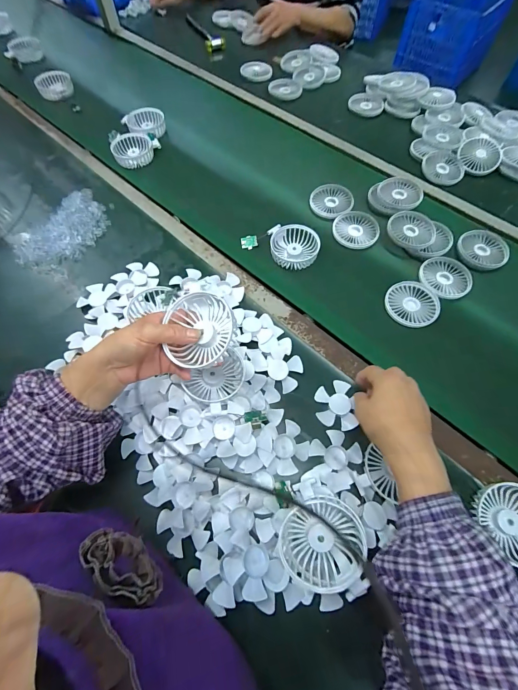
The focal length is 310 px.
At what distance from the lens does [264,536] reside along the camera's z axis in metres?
0.38

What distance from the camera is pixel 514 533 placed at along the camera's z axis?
37.8 cm

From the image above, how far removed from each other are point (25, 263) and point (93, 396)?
40.9 centimetres

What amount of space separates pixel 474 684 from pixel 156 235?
682 millimetres

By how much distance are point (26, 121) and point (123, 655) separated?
112.5cm

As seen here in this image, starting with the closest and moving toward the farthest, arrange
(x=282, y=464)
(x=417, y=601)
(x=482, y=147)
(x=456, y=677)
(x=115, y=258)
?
1. (x=456, y=677)
2. (x=417, y=601)
3. (x=282, y=464)
4. (x=115, y=258)
5. (x=482, y=147)

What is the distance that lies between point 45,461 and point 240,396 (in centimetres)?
24.3

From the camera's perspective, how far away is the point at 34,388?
0.33 m

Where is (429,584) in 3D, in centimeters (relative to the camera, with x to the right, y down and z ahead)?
(12.5, 17.6, 22.9)

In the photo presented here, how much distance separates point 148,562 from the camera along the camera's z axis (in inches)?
11.12

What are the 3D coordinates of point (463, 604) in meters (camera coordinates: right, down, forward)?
(0.143, 0.182, 0.219)

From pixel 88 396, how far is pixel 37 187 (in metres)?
0.61

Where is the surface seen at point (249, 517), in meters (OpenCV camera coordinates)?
(-0.012, 0.216, 0.390)

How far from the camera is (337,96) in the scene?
0.86 meters

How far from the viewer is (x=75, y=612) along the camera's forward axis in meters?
0.19

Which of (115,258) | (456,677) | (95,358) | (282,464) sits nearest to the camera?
(456,677)

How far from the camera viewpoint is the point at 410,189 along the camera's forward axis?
65.7 centimetres

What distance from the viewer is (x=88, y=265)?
58.7cm

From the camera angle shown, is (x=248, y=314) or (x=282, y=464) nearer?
(x=282, y=464)

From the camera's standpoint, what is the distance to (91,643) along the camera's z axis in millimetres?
180

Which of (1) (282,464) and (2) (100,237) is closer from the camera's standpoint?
(1) (282,464)

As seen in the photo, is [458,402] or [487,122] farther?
[487,122]

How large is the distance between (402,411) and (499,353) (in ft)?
1.16
